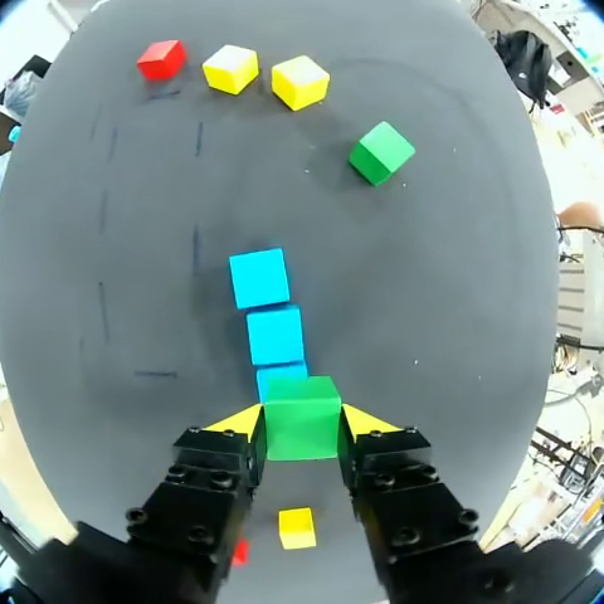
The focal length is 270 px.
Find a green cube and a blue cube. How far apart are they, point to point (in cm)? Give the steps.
Green cube: at (383, 150), depth ≈ 14.2 cm
Blue cube: at (257, 271), depth ≈ 14.4 cm
Difference across the image ≈ 11.1 cm
Depth difference = 14.4 − 14.2 = 0.2 cm
Straight-line distance = √(difference across the image² + depth difference²) = √(11.1² + 0.2²) = 11.1 cm
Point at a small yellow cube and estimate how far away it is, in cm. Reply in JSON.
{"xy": [296, 527], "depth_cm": 17.0}
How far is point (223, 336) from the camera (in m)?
0.175
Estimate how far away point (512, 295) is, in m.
0.193
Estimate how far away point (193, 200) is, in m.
0.164
